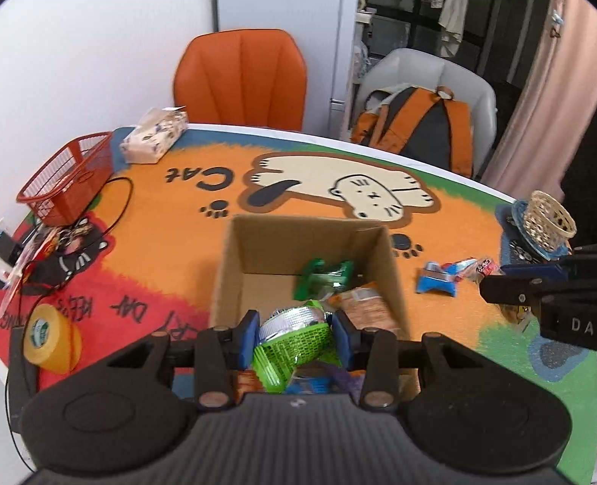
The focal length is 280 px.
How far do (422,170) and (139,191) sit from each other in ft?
1.771

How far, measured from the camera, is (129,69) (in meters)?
0.588

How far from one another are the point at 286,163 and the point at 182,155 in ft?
0.697

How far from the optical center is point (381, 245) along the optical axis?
0.899 ft

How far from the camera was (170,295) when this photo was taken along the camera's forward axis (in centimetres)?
32.0

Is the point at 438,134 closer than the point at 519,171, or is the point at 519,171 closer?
the point at 438,134

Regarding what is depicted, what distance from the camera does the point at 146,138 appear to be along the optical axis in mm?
460

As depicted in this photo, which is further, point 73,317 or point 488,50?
point 488,50

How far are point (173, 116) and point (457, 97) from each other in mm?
826

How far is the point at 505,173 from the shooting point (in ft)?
4.543

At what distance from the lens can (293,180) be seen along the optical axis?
1.528ft

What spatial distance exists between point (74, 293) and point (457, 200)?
25.94 inches

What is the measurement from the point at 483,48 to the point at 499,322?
327.0 centimetres

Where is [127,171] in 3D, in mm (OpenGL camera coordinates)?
(-340, 144, -477)

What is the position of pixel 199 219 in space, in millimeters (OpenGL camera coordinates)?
(-147, 34, -400)

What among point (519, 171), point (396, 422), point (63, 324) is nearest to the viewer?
point (396, 422)

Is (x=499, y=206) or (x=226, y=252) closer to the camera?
(x=226, y=252)

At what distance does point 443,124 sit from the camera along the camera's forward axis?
70.0 centimetres

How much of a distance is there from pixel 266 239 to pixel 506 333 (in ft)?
1.149

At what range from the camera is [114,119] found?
2.018 feet

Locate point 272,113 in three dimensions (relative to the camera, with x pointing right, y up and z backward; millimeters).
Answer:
(-95, 485, -980)

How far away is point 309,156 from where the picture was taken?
51.5 cm

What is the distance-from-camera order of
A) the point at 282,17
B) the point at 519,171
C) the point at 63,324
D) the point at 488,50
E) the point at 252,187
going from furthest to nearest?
the point at 488,50 → the point at 519,171 → the point at 282,17 → the point at 252,187 → the point at 63,324
